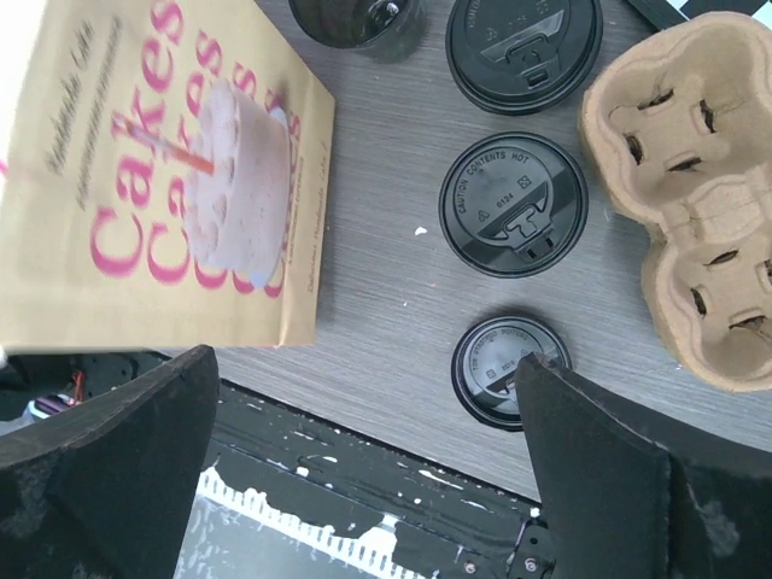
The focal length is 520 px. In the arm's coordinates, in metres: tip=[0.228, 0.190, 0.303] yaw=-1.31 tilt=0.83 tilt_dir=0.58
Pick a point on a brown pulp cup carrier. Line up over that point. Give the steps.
Brown pulp cup carrier: pixel (760, 282)
Where the gripper would land: (486, 284)
Gap right in the picture ≈ 0.178 m
Gap up in the picture ≈ 0.008 m
Picture right, in the arm's axes = (cos(yaw), sin(yaw)) = (cos(-1.31), sin(-1.31)) = (0.258, -0.966)
Picture up, in the arm's axes = (-sin(yaw), cos(yaw)) = (0.966, 0.258)
Move = gap right · picture right + gap up · picture up = 0.178 · (0.258, -0.966) + 0.008 · (0.966, 0.258) = (0.054, -0.170) m
New position = tip + move = (0.228, 0.190) + (0.054, -0.170) = (0.282, 0.020) m
Distance to move = √(0.054² + (-0.170)²) = 0.178 m
Lined up to begin with (within 0.02 m)? 0.178 ≥ 0.02, so no
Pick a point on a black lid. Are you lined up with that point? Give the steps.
Black lid: pixel (522, 42)
Where the gripper would land: (486, 284)
Gap right in the picture ≈ 0.030 m
Gap up in the picture ≈ 0.148 m
Picture right, in the arm's axes = (cos(yaw), sin(yaw)) = (cos(-1.31), sin(-1.31)) = (0.258, -0.966)
Picture up, in the arm's axes = (-sin(yaw), cos(yaw)) = (0.966, 0.258)
Move = gap right · picture right + gap up · picture up = 0.030 · (0.258, -0.966) + 0.148 · (0.966, 0.258) = (0.151, 0.009) m
New position = tip + move = (0.228, 0.190) + (0.151, 0.009) = (0.379, 0.199) m
Distance to move = √(0.151² + 0.009²) = 0.151 m
Lined up (within 0.02 m)? 0.151 ≥ 0.02, so no
